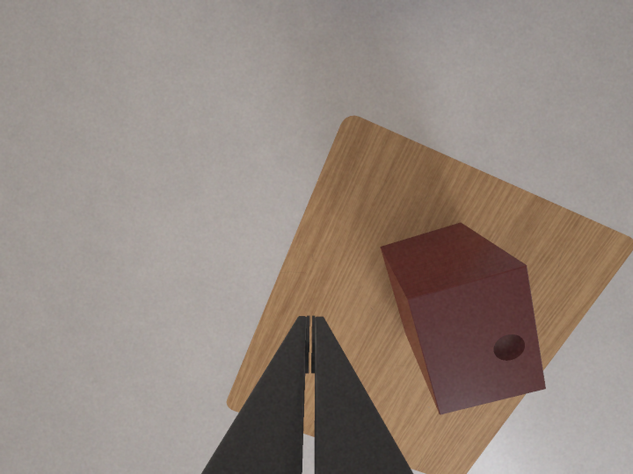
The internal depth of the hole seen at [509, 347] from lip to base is 0.5 cm.
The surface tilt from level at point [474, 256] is 90 degrees.
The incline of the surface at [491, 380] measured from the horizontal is 0 degrees.
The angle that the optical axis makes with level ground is 72 degrees.
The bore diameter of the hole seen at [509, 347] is 1.6 cm.
